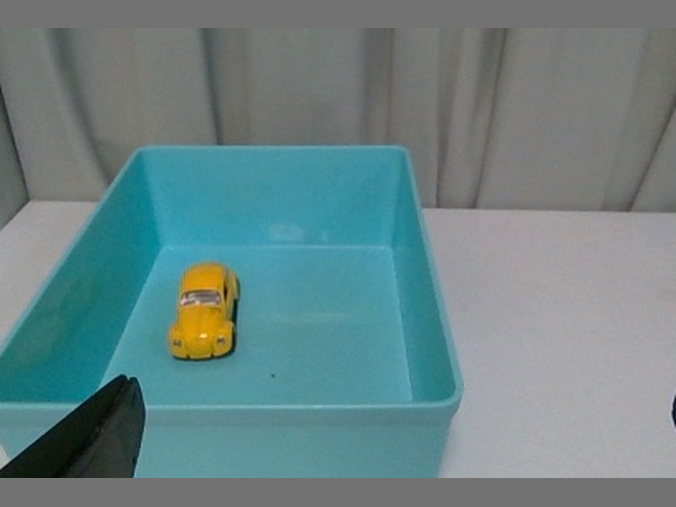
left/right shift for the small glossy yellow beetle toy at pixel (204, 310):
Left 105 mm
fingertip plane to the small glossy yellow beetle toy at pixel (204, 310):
310 mm
